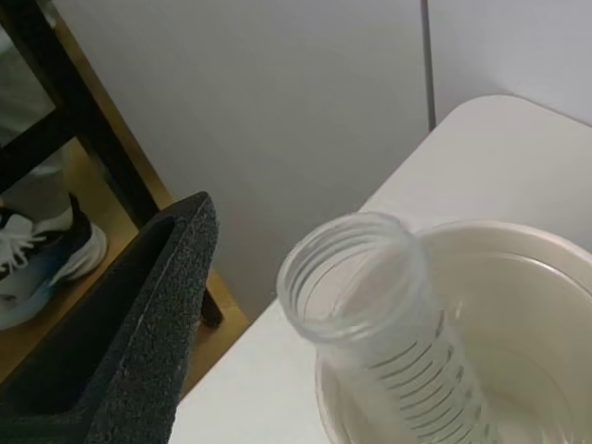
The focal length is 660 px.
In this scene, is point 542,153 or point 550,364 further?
point 542,153

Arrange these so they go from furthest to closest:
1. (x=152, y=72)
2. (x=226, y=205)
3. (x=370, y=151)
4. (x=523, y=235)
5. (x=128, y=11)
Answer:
(x=226, y=205)
(x=152, y=72)
(x=128, y=11)
(x=370, y=151)
(x=523, y=235)

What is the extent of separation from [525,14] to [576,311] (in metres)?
0.172

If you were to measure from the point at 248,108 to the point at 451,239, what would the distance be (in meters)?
0.393

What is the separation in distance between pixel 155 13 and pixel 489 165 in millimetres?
337

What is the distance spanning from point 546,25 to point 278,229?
0.470 metres

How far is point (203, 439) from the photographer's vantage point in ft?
0.856

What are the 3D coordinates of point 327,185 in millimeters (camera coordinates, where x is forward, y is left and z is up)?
(563, -29, 31)

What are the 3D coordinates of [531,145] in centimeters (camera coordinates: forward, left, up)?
(31.1, -11.7, 3.8)

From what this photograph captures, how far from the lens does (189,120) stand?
0.668m

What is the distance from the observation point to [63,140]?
0.809 metres

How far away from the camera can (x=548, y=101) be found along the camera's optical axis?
0.317 m

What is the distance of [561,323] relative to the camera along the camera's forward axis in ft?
0.583

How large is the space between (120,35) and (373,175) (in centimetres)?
28.0

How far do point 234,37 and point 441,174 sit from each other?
233mm

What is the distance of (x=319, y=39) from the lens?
0.420 m

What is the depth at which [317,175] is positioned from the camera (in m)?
0.562

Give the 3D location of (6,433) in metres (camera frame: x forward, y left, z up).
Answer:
(0.077, 0.030, -0.023)

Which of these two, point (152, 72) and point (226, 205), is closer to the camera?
point (152, 72)

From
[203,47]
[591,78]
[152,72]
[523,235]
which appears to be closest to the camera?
[523,235]

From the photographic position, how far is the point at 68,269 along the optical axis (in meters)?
1.254

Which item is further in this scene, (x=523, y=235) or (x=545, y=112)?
(x=545, y=112)

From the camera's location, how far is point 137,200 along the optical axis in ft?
3.057
